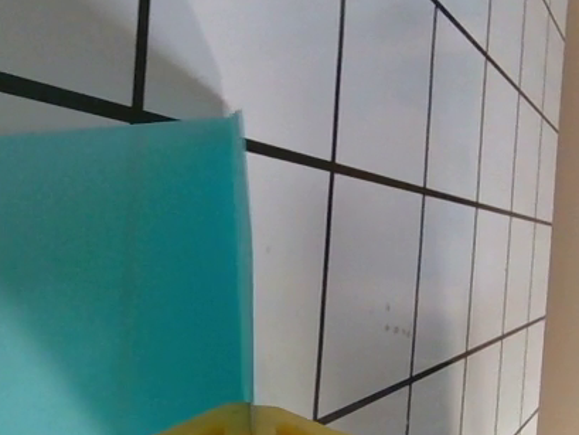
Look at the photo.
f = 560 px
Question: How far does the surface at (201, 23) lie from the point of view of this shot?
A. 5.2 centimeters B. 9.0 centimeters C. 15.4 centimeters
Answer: C

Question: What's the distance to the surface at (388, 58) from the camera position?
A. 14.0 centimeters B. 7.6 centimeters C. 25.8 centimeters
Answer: C

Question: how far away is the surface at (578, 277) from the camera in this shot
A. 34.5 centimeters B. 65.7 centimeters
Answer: B

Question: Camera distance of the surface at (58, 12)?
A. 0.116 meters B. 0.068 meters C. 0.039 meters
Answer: A

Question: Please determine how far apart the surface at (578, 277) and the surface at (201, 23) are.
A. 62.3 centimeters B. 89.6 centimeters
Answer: A

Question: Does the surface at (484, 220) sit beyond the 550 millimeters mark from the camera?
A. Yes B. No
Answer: B

